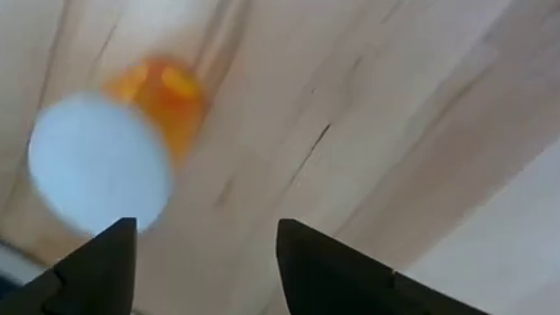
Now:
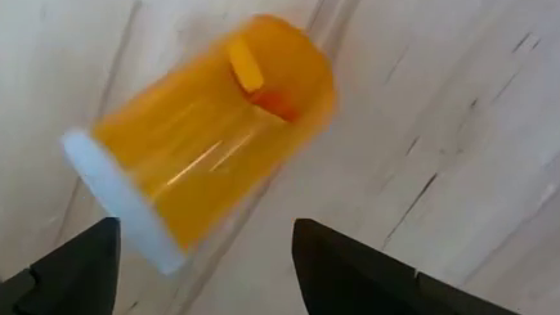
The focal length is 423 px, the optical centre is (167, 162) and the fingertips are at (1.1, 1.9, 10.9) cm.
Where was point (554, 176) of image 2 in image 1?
[420, 123]
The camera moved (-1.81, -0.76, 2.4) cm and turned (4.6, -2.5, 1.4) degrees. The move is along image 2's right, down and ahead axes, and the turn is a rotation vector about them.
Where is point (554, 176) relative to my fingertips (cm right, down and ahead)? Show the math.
In image 1: (420, 123)
Lens distortion: small
With the camera's turn undone = (420, 123) rotated by (-4.6, 2.5, -1.4) degrees = (444, 150)
Shift in x = 444 − 554 = -110 px
Pixels from centre = 444 − 167 = 277 px
Depth = (focal length × move right − pixels from centre × move ahead) ÷ shift = (423 × (-1.81) − 277 × 2.4) ÷ (-110) = (-765.63 − 664.8) ÷ (-110) = -1430.43 ÷ (-110) = 13.0 cm
Right of the camera = (x − centre x) × depth ÷ focal length = (554 − 167) × 13.0 ÷ 423 = 11.9 cm
Down from the camera = (y − centre y) × depth ÷ focal length = (176 − 162) × 13.0 ÷ 423 = 0.4 cm
Offset = (right, down, depth) − fingertips = (11.9, 0.4, 13.0) − (1.1, 1.9, 10.9) = (10.8, -1.5, 2.1) cm
Is that point where the fingertips would close? no
